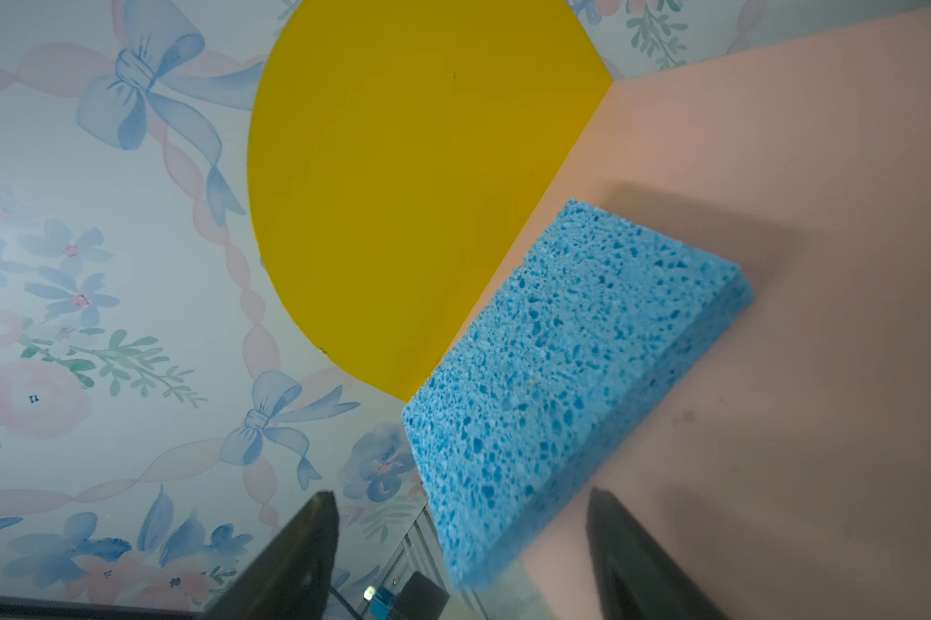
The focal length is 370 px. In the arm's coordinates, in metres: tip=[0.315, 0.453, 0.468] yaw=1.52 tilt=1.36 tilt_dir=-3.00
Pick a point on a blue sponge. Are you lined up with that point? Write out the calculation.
Blue sponge: pixel (567, 357)
Going straight down, the gripper lands at: (537, 545)
Offset right in the image: about 0.029 m
Offset up in the image: about 0.044 m
Image right, in the arm's axes = (cos(yaw), sin(yaw)) = (cos(1.52), sin(1.52)) = (0.051, 0.999)
Image up, in the arm's axes = (-sin(yaw), cos(yaw)) = (-0.999, 0.051)
Move = offset right * image right + offset up * image up = 0.029 * (0.051, 0.999) + 0.044 * (-0.999, 0.051) = (-0.042, 0.031) m
Target = tip + move = (0.315, 0.453) + (-0.042, 0.031) = (0.273, 0.484) m
Length of the move = sqrt((-0.042)^2 + 0.031^2) = 0.052 m
Lined up (within 0.02 m)? 0.052 >= 0.02, so no
